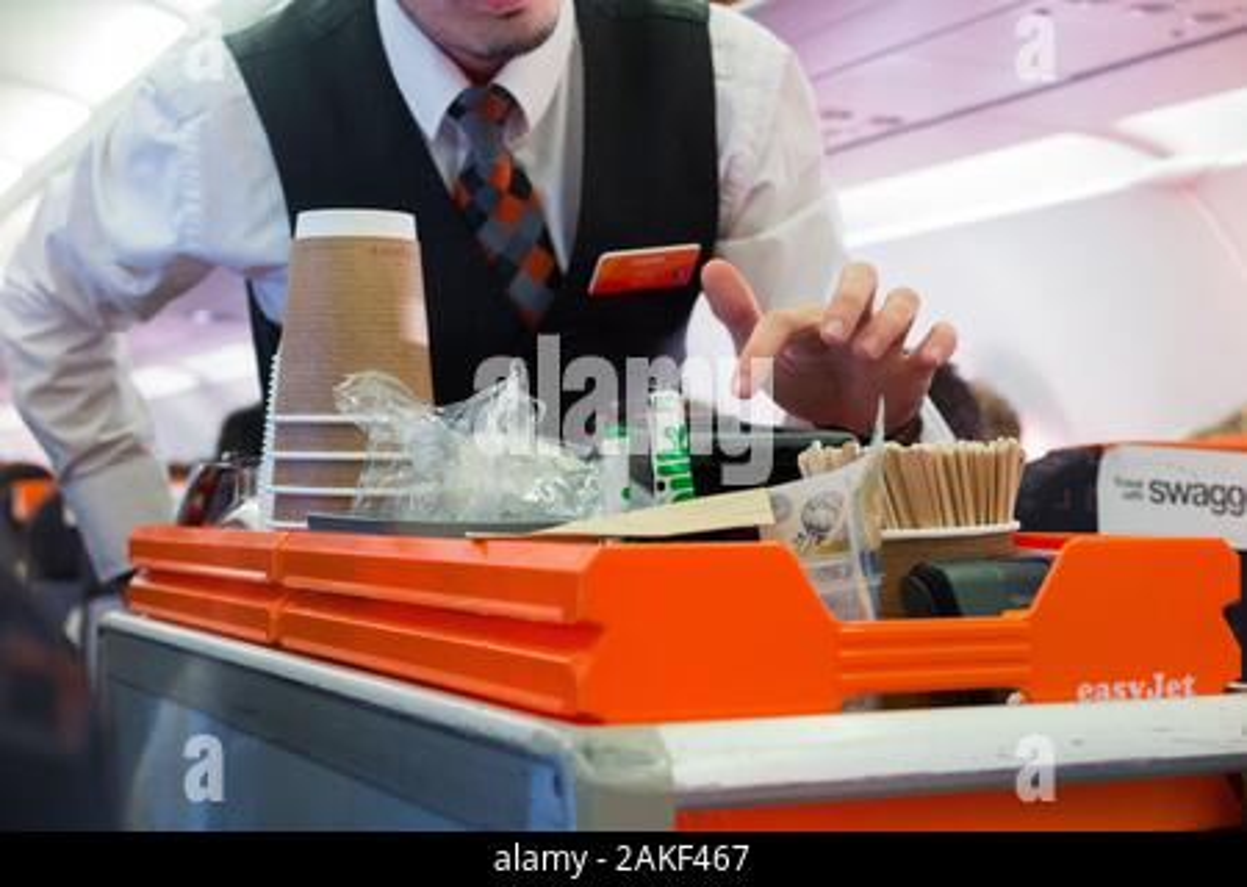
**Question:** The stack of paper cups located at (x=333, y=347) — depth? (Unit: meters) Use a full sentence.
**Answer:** In this image, the depth of the stack of paper cups located at (x=333, y=347) is roughly 1.4 m.

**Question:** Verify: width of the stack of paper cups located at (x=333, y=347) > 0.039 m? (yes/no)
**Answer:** Yes

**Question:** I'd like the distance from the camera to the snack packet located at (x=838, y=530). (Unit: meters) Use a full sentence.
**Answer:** Relative to the camera, the snack packet located at (x=838, y=530) sits at a depth of 1.1 m.

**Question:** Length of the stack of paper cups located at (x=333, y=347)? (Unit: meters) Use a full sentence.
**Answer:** The actual length of the stack of paper cups located at (x=333, y=347) is close to 0.2 m.

